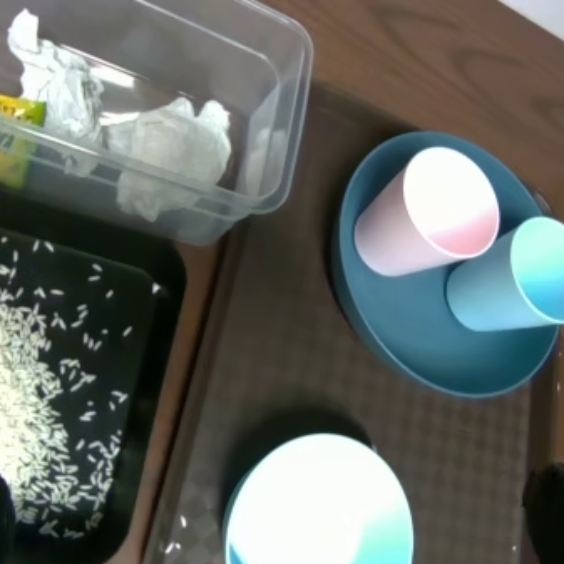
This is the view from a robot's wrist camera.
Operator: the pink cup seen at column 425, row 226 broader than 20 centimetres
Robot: no
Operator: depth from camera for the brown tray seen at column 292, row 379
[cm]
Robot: Roughly 37.8 centimetres.
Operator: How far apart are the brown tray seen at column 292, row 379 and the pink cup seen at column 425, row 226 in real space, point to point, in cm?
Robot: Close to 13.6 centimetres.
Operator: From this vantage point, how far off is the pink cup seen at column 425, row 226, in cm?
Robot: Depth: 35.9 centimetres.
